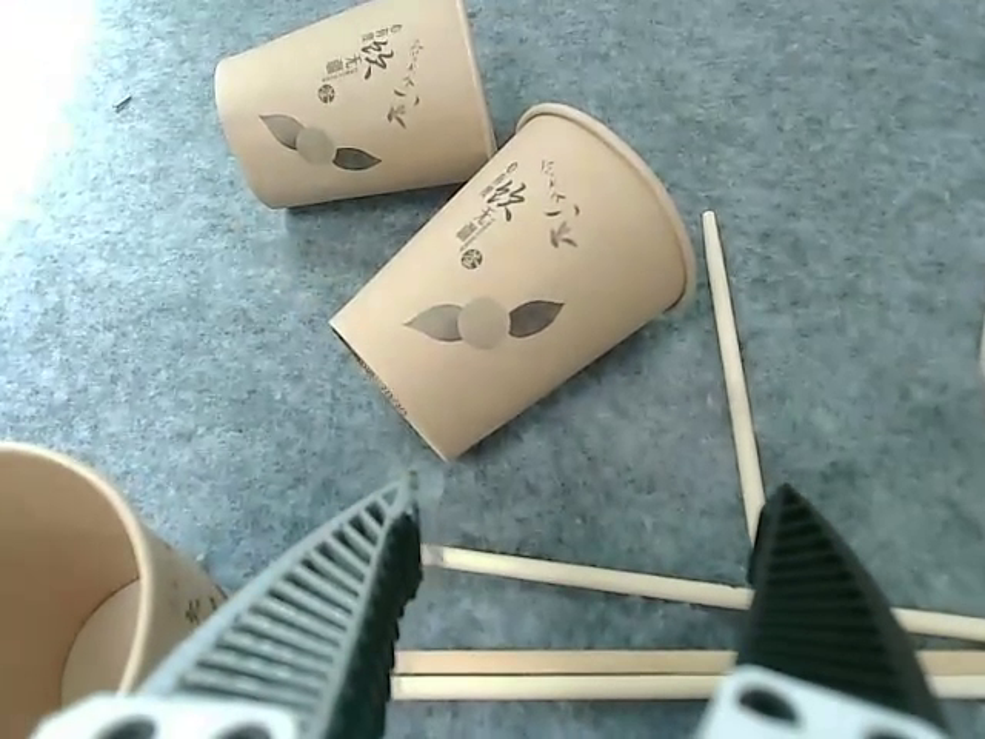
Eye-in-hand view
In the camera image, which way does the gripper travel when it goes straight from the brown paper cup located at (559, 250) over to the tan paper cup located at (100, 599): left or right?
Left
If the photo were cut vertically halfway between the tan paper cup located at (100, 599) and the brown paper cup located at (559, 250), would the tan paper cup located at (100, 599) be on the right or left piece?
Left
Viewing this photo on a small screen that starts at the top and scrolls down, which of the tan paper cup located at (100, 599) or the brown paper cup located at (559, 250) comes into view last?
The tan paper cup
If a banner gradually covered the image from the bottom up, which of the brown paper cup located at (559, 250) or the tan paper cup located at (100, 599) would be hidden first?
The tan paper cup
